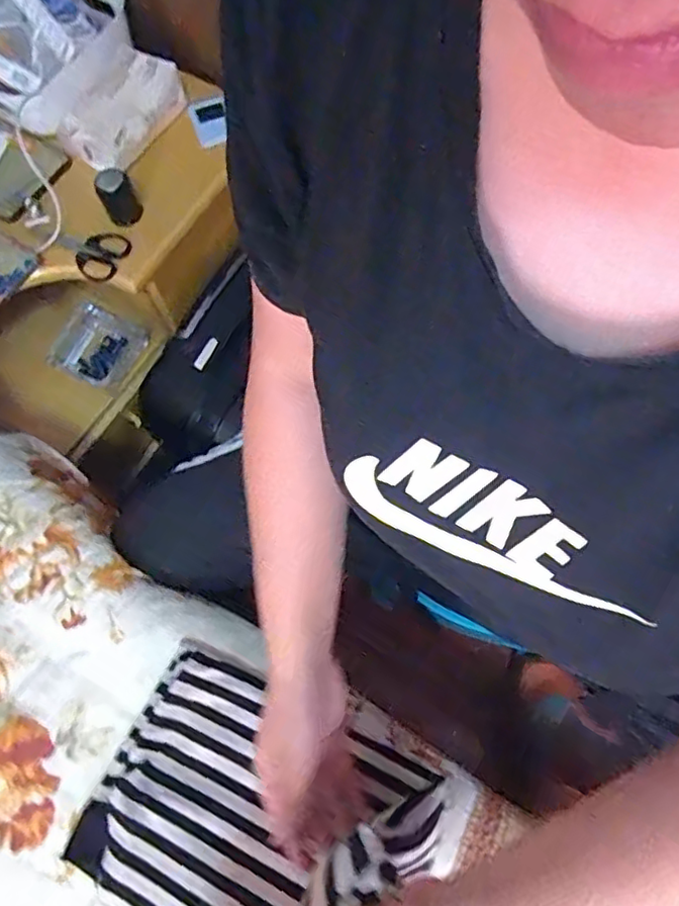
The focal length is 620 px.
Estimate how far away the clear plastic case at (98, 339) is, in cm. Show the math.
Edges: (63, 328), (133, 366)
True size ~ 11.0 cm
Size in pixels = sqrt((133 - 63)**2 + (366 - 328)**2) = 80 px
Depth = focal length * true size / size in pixels = 620 * 11.0 / 80 = 85.2 cm
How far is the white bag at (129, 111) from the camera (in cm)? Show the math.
Edges: (78, 158), (173, 64)
True size ~ 16.4 cm
Size in pixels = sqrt((173 - 78)**2 + (158 - 64)**2) = 134 px
Depth = focal length * true size / size in pixels = 620 * 16.4 / 134 = 75.9 cm
